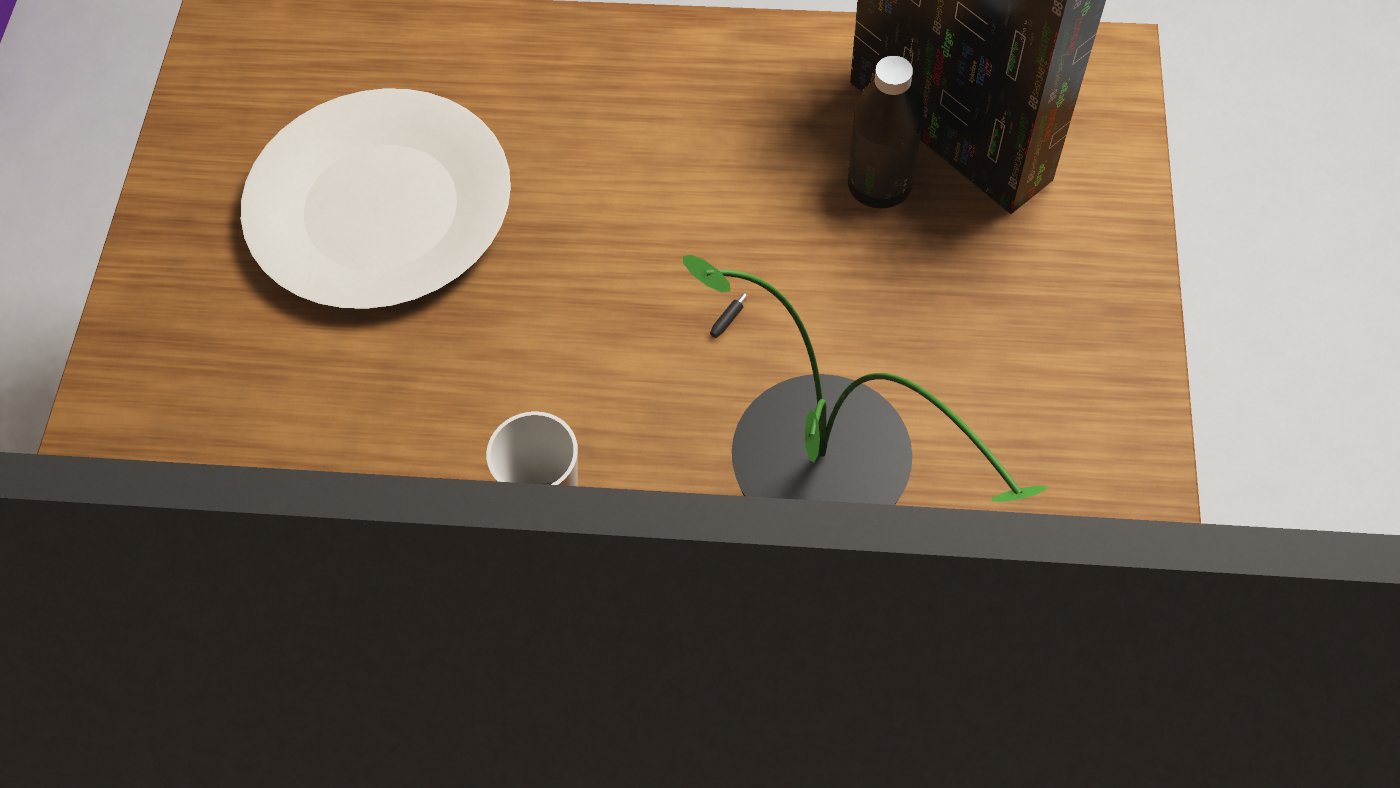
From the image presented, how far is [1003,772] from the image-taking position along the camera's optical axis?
0.841 metres

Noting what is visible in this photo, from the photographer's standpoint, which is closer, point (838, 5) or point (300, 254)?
point (300, 254)

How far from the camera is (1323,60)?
2.226m

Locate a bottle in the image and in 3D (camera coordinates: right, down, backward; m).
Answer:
[885,136], at (0.155, -0.215, -1.261)

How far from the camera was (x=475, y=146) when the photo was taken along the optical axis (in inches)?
54.18

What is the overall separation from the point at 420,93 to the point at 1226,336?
3.776 ft

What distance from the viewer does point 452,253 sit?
1325mm

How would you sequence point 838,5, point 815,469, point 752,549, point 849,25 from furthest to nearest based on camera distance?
1. point 838,5
2. point 849,25
3. point 815,469
4. point 752,549

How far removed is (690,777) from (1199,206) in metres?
1.477

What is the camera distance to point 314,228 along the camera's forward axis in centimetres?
135.2

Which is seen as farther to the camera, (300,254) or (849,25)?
(849,25)

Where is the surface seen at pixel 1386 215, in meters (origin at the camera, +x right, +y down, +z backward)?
(0.949, -0.247, -2.092)

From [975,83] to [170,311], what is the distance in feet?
2.356

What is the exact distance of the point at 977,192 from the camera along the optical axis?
135.6 centimetres

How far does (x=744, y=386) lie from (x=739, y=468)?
0.586 feet

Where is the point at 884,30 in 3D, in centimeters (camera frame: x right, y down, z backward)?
(16.1, -31.7, -131.9)

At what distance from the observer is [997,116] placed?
126.6cm

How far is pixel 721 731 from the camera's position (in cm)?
81.3
